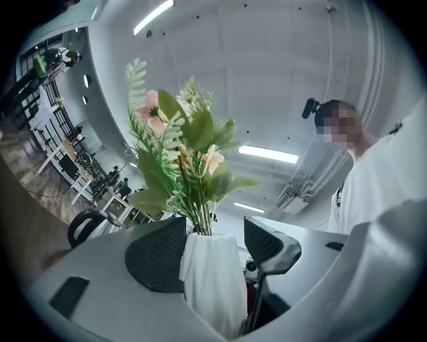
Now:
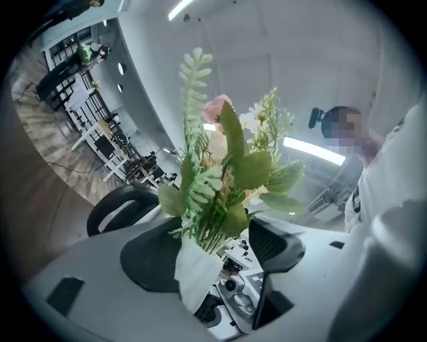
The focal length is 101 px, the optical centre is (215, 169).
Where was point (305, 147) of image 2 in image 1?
[259, 152]
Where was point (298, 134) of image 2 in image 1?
[253, 142]
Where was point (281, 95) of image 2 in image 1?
[237, 106]
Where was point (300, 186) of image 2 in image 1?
[265, 186]
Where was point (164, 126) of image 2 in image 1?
[127, 141]
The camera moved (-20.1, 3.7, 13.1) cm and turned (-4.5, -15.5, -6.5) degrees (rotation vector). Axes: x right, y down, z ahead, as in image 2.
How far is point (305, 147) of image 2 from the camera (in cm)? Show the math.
Match in image 1: (259, 152)
Lens distortion: too large to triangulate
Depth: about 135.3 cm
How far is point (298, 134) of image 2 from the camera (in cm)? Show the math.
Match in image 1: (253, 142)
Lens distortion: too large to triangulate
Depth: about 191.1 cm
